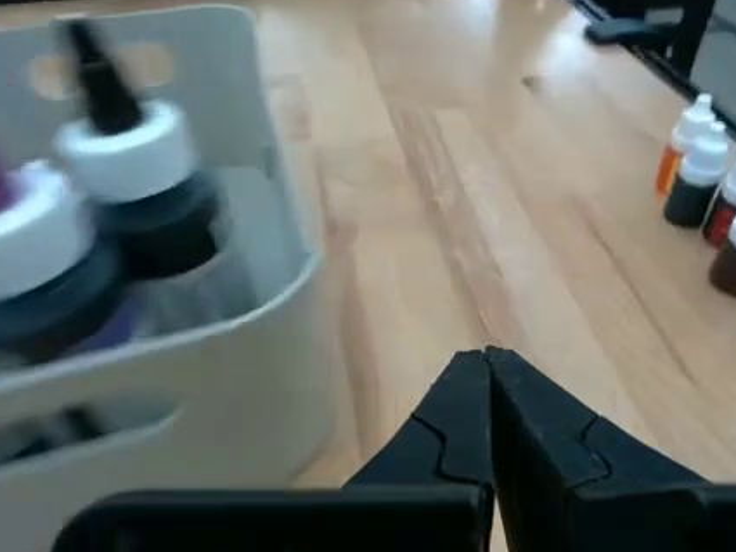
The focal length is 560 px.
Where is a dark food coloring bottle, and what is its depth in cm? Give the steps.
Location: (129, 149)
Edge pixels: (94, 198), (192, 147)
Apparent size = √((192 − 94)² + (198 − 147)²) = 110 px
True size ≈ 2.8 cm
Distance = focal length × true size ÷ apparent size = 560 × 2.8 ÷ 110 = 14.3 cm
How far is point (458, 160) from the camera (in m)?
0.305
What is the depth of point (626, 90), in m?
0.364
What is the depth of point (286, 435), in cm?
15.6
